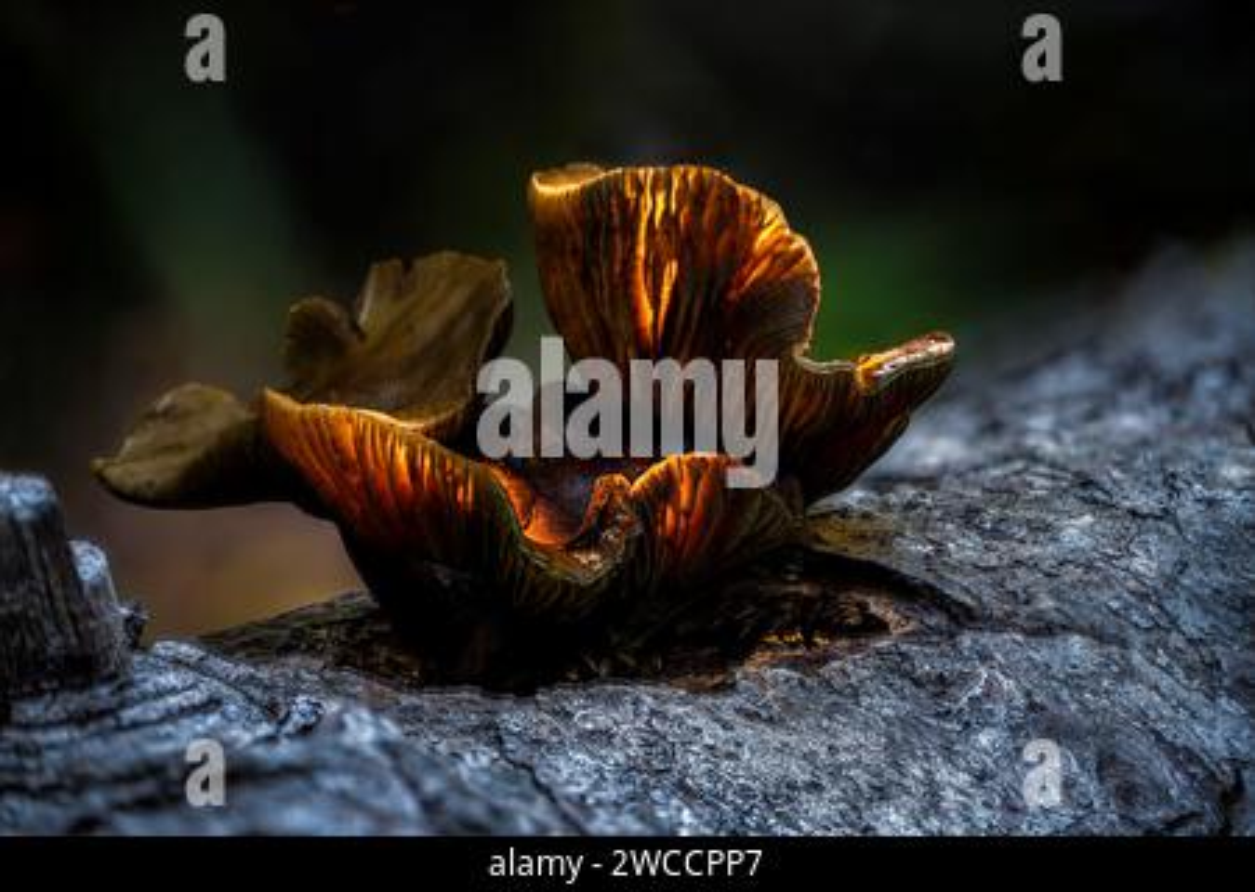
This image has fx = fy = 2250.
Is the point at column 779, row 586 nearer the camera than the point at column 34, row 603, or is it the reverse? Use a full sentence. Between the point at column 779, row 586 and the point at column 34, row 603, the lens is nearest to the point at column 34, row 603.
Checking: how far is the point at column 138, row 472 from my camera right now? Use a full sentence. Looking through the camera, the point at column 138, row 472 is about 320 mm away.
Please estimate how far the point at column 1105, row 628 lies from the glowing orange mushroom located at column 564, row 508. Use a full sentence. The glowing orange mushroom located at column 564, row 508 lies at a distance from the point at column 1105, row 628 of about 78 mm.
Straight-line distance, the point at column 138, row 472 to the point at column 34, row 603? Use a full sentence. The distance from the point at column 138, row 472 to the point at column 34, row 603 is 66 mm.
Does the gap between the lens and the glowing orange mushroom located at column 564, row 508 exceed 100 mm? yes
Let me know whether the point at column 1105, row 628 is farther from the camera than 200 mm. yes
